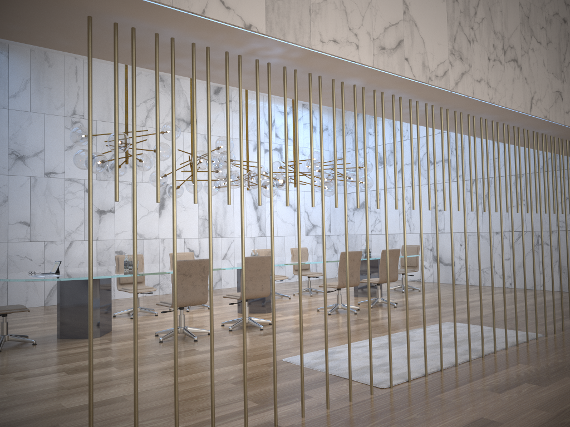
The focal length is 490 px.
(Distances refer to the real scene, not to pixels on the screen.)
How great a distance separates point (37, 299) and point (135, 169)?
7.97 m

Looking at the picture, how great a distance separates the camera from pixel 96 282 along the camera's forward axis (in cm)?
638

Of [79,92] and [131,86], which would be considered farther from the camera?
[131,86]

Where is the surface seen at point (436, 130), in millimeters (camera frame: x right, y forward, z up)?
(3818, 12471, 2102)

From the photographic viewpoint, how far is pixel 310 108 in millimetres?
3607

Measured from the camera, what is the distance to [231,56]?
11.1 feet

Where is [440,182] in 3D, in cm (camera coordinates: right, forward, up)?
(389, 1235, 79)

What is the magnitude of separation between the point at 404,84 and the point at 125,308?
268 inches

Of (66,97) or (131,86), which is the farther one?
(131,86)

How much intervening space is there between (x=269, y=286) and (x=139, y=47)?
4310 mm

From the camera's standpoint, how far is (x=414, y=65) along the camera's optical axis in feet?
13.1

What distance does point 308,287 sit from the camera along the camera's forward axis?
1056 cm

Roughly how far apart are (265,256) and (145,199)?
16.6 ft

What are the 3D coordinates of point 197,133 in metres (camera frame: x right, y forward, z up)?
(-2.10, 11.83, 1.91)

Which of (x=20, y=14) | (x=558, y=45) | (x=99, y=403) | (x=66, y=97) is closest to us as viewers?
(x=20, y=14)

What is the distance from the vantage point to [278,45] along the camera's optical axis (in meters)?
3.21

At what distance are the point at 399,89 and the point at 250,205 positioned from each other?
8692 millimetres

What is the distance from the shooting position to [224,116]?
12315 millimetres

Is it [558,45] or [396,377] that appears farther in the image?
[558,45]

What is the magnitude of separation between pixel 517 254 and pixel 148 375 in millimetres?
8955

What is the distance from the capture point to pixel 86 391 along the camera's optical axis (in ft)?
13.5

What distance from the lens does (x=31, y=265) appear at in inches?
370

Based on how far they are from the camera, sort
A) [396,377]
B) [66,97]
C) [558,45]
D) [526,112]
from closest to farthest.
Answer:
[396,377] → [526,112] → [558,45] → [66,97]
